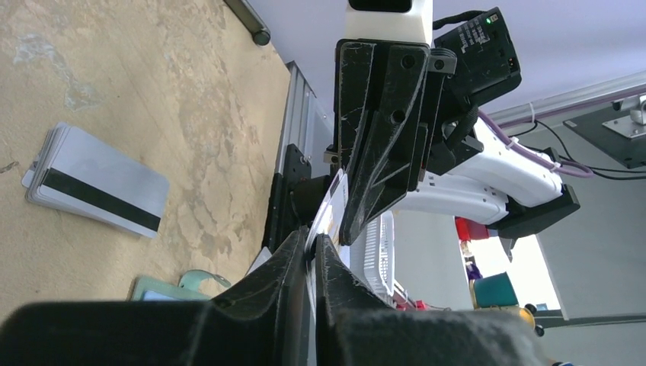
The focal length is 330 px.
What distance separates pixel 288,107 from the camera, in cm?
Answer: ~58.1 cm.
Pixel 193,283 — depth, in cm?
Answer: ~30.0 cm.
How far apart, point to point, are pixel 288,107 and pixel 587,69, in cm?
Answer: ~58.6 cm.
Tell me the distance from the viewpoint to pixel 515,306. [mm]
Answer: ~2299 mm.
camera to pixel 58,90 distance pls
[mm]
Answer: ~232 mm.
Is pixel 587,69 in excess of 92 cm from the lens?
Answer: No.
